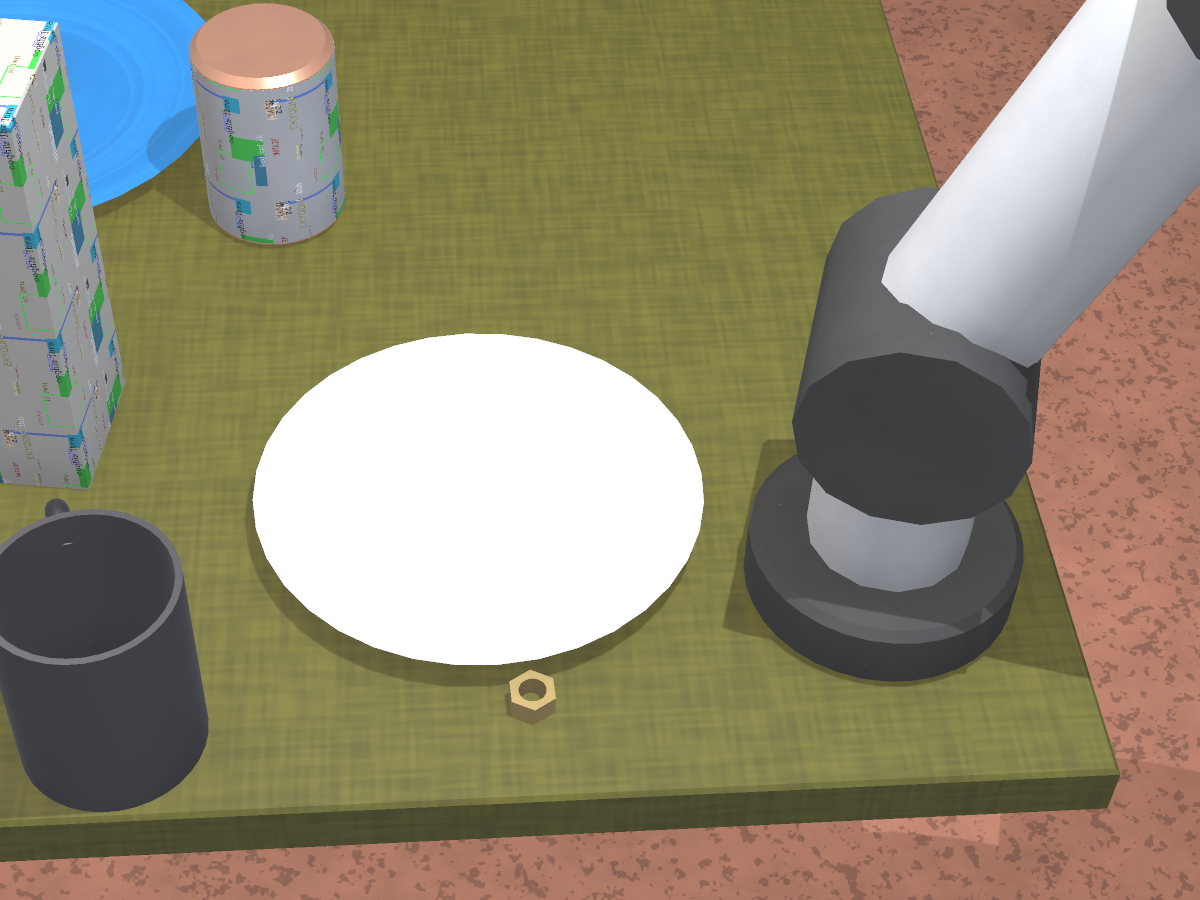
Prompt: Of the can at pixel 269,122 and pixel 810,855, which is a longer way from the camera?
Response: pixel 810,855

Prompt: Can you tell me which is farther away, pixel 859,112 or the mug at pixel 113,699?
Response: pixel 859,112

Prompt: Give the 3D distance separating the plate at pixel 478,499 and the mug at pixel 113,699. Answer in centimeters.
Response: 23.1

